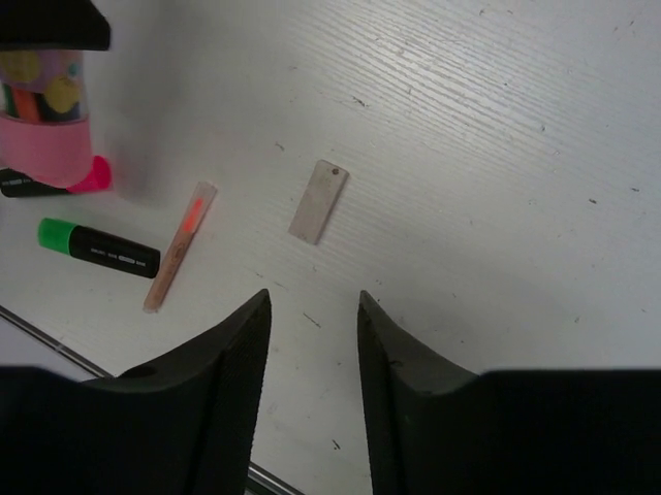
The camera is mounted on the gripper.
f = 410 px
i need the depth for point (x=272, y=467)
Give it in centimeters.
33.6 centimeters
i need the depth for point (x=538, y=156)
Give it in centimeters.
23.7 centimeters
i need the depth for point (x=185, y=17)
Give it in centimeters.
27.6 centimeters
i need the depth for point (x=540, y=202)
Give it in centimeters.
24.2 centimeters
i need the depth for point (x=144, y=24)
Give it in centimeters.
28.4 centimeters
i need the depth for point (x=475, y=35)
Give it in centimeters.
23.3 centimeters
